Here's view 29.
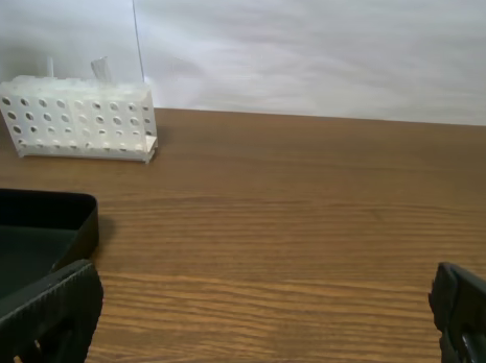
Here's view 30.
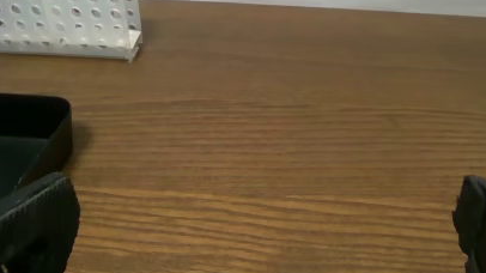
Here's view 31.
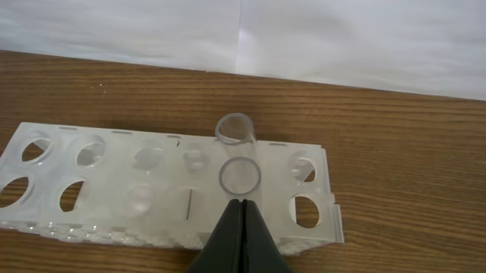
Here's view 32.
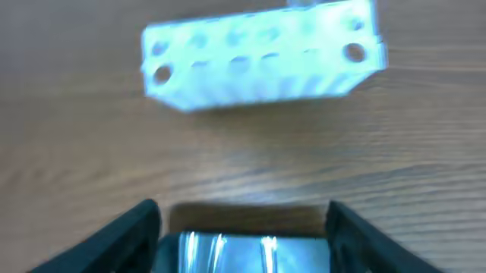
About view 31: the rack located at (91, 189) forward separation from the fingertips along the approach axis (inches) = 1.1
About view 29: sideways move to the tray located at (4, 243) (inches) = 10.0 to the left
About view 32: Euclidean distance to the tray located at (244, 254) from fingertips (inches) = 7.5
